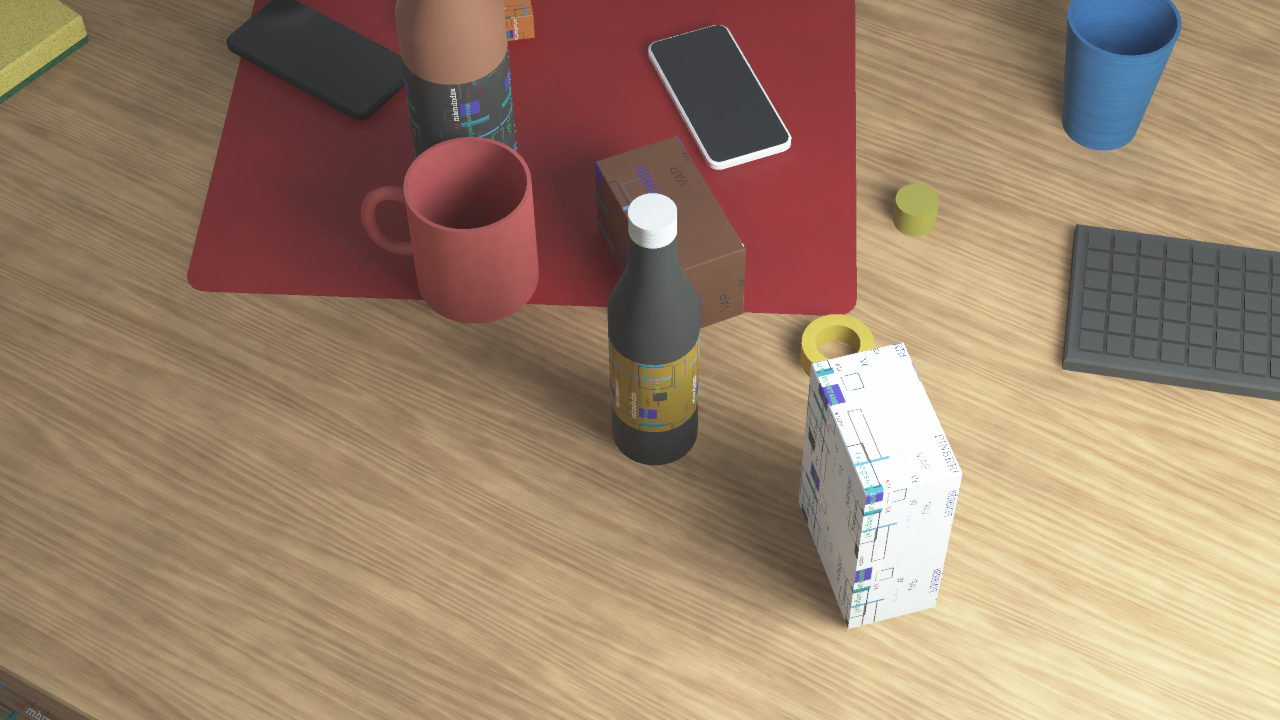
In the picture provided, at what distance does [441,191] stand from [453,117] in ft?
0.211

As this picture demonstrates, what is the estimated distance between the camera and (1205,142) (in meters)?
1.598

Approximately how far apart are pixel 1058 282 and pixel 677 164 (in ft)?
0.966

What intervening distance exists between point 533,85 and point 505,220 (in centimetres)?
25.2

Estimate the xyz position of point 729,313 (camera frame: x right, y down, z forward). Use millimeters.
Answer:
(65, -34, 1492)

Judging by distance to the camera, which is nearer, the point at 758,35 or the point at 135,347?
the point at 135,347

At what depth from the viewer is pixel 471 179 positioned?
1502 millimetres

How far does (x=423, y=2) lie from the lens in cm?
139.5

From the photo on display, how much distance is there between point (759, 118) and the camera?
5.272 feet

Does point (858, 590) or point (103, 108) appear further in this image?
point (103, 108)

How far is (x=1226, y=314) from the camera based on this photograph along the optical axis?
147.4 centimetres

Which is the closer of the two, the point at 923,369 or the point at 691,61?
the point at 923,369

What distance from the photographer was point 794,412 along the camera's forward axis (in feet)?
4.748

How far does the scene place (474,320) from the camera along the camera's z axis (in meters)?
1.495

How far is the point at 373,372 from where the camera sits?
1473mm

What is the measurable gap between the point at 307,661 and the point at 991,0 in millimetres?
793

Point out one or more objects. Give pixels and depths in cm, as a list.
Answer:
- box (877, 484): 122.1 cm
- bottle (654, 341): 131.1 cm

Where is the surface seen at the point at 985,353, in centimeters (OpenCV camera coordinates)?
(24.8, -0.5, 147.7)
